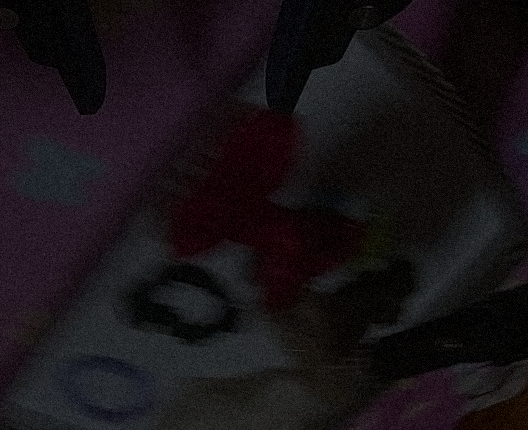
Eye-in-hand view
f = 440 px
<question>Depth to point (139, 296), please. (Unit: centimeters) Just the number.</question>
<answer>21.8</answer>
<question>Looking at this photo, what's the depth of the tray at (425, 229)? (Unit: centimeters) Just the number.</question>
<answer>26.6</answer>
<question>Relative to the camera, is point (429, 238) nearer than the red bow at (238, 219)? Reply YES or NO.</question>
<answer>NO</answer>
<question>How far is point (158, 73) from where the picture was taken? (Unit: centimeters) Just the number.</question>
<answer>17.9</answer>
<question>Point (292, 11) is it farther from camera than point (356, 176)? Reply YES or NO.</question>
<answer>NO</answer>
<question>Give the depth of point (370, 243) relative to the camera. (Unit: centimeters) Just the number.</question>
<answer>24.2</answer>
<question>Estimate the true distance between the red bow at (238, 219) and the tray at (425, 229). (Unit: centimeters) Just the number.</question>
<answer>13.2</answer>
